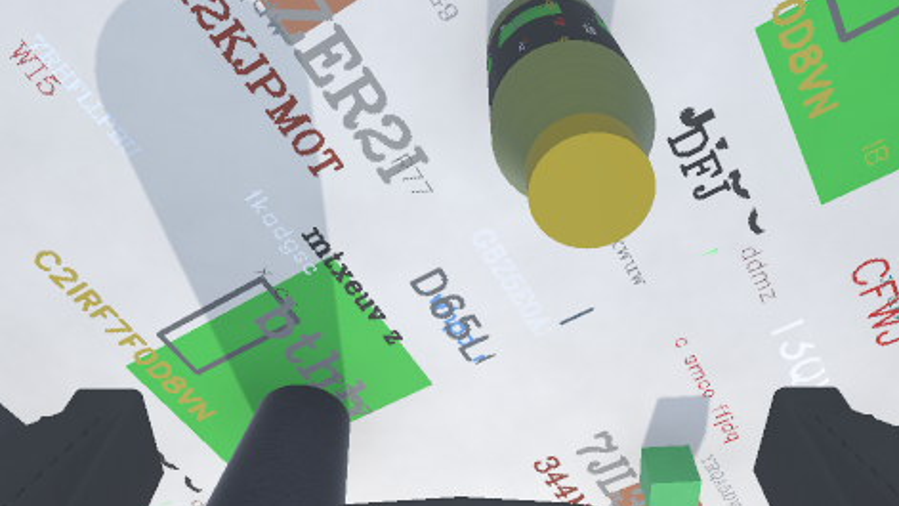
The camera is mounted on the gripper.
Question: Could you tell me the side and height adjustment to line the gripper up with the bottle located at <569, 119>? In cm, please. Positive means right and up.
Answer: [2.6, 1.6]

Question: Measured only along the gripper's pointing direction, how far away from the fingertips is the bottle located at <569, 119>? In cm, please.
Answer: 9.0

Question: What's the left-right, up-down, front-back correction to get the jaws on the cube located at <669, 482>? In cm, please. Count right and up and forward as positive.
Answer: [10.1, -20.1, 18.2]

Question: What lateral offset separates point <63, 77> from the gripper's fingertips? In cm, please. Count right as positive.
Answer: -15.3

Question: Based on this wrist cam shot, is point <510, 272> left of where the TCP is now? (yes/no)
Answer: No.

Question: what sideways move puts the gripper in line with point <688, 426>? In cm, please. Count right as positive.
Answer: 11.5

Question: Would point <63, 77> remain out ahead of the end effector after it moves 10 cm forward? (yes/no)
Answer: Yes.

